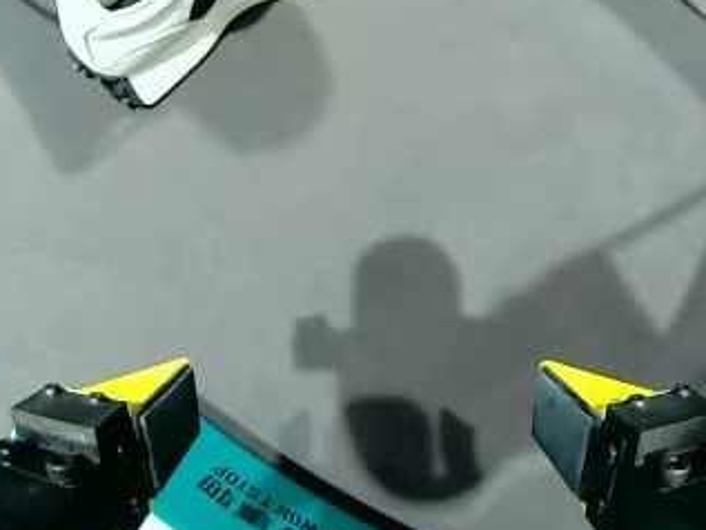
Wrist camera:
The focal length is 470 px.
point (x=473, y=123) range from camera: 32.7 centimeters
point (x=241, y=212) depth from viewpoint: 32.8 centimeters
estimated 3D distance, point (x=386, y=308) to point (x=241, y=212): 12.1 centimeters
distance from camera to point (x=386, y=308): 31.5 centimeters
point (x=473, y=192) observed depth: 32.1 centimeters
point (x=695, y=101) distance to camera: 31.8 centimeters
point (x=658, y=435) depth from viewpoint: 6.3 centimeters
